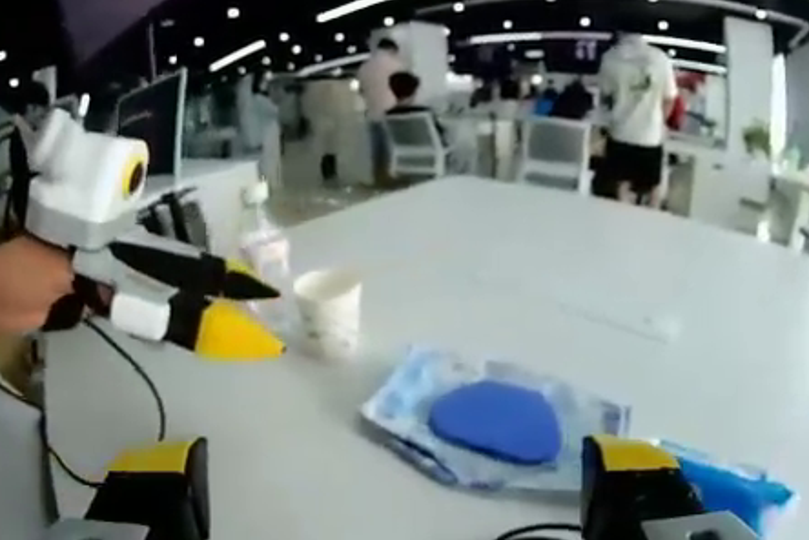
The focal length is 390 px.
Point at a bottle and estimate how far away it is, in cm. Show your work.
Position in the image: (265, 249)
Edge pixels: (241, 257), (289, 254)
Apparent size = √((289 − 241)² + (257 − 254)²) = 48 px
Real size ≈ 5.5 cm
Depth = focal length × real size / apparent size = 390 × 5.5 / 48 = 44.7 cm
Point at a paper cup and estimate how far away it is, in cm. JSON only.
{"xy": [334, 318], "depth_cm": 36.8}
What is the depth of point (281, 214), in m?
3.88
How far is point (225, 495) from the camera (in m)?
0.24
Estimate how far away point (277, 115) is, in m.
4.89
